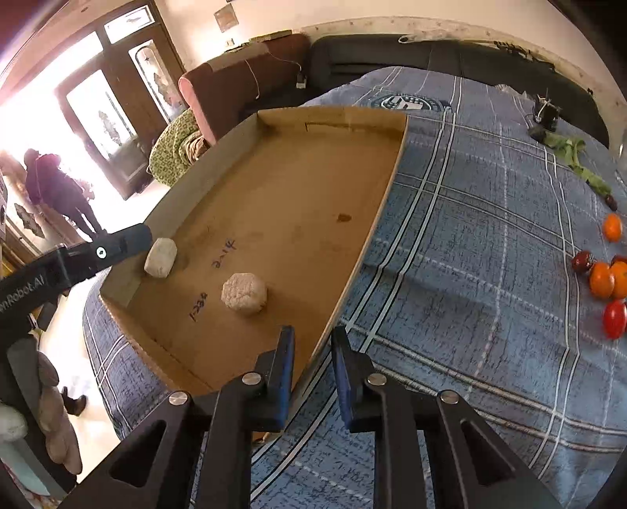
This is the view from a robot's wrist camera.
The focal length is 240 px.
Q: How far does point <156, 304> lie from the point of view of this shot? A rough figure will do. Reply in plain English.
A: Estimated at 175 mm.
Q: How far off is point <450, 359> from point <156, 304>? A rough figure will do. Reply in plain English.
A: It's about 221 mm.
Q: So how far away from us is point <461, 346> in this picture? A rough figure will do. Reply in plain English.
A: 114 mm or so.
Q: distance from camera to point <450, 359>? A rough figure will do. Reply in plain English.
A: Approximately 113 mm.
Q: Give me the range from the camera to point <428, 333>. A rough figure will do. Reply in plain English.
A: Depth: 125 mm.
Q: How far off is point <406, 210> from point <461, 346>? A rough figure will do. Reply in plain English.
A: They're about 111 mm apart.
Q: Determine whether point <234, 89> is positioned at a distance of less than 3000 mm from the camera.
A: yes
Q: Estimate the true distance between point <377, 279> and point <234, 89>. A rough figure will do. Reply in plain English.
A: That's roughly 1490 mm.
